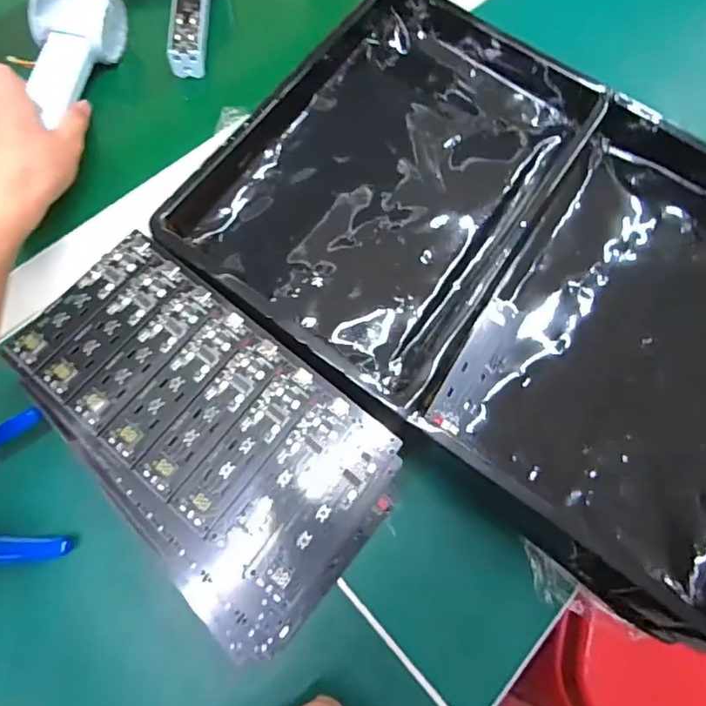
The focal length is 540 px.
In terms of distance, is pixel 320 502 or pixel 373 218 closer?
pixel 320 502

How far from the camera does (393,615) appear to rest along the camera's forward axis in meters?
0.337

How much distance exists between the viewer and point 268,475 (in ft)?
0.935

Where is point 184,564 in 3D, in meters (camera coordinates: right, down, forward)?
(-0.087, 0.103, 0.290)

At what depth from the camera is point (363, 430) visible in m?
0.294

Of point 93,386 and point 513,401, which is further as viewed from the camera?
point 513,401

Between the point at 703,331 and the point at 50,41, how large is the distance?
0.508 meters

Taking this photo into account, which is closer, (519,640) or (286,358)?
(286,358)

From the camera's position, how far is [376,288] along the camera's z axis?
0.348 metres

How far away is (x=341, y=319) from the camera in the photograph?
0.337m

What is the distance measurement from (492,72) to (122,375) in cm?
34.1

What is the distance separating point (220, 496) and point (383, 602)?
122 mm

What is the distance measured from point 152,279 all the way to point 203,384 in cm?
6.9

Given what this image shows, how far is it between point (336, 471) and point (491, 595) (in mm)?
129

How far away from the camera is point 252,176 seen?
349 mm

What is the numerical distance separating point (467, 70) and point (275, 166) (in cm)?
17.3

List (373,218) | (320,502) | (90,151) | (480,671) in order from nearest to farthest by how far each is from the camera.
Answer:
(320,502)
(480,671)
(373,218)
(90,151)

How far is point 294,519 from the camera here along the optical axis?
28.2cm

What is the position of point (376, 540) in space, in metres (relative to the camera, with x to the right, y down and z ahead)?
(0.012, 0.105, 0.343)

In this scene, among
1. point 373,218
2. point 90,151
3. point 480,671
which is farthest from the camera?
point 90,151

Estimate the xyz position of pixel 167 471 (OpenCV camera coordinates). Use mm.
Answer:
(-93, 55, 276)

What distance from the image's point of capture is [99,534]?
13.11 inches

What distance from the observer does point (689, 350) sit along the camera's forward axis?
1.134ft
